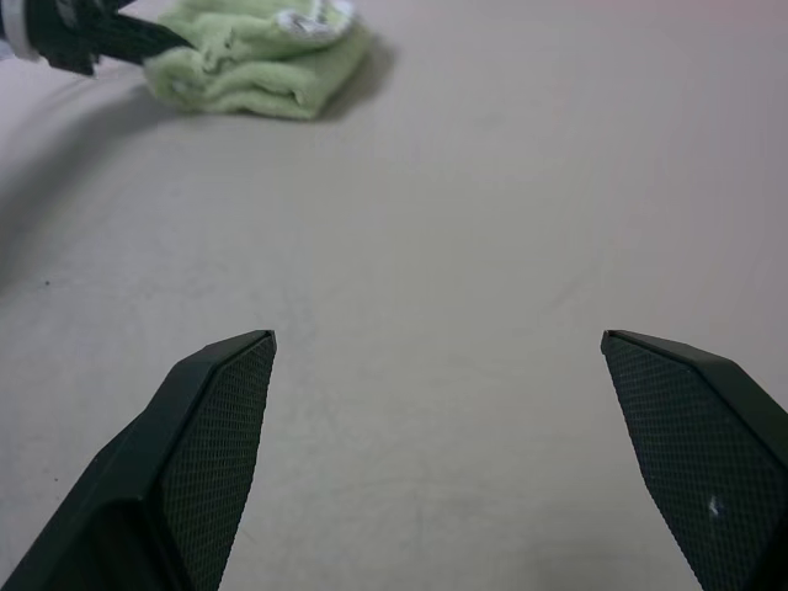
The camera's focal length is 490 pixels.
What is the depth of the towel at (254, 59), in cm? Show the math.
Real size ≈ 15.8 cm
Edge pixels: (148, 59), (363, 59)
Size in the image = 363 − 148 = 215 px
Distance from the camera = focal length × real size / size in the image = 490 × 15.8 / 215 = 36.0 cm
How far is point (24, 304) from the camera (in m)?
0.26
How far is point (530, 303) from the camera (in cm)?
20.9
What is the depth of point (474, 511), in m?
0.16
